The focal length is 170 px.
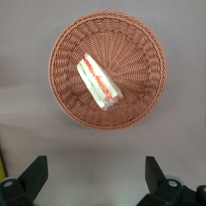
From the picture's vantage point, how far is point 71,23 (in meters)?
0.38

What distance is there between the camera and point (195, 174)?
539 mm

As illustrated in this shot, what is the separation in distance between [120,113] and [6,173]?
17.73 inches

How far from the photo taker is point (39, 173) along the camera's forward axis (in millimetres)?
133

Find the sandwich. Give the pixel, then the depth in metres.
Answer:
[99, 81], 0.372 metres

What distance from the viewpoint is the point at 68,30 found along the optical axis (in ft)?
1.26

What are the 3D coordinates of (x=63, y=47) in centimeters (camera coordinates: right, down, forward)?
(-9.6, -13.5, 41.2)

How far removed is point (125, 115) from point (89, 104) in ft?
0.35

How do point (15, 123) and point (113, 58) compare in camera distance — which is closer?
point (113, 58)

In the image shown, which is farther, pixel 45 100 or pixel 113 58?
pixel 45 100

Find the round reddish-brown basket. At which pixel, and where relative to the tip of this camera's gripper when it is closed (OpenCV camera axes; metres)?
(143, 43), offset (0.106, -0.202, 0.242)

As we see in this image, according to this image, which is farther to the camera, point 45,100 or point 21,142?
point 21,142

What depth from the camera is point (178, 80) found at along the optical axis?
455mm

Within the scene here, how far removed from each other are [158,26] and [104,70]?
178 millimetres

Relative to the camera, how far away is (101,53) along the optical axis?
17.26 inches

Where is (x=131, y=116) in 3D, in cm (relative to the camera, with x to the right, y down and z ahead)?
(7.9, 3.6, 44.9)

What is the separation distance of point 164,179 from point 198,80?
0.43 meters

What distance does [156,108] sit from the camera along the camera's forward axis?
0.48 meters

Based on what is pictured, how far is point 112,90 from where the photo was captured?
0.35 m
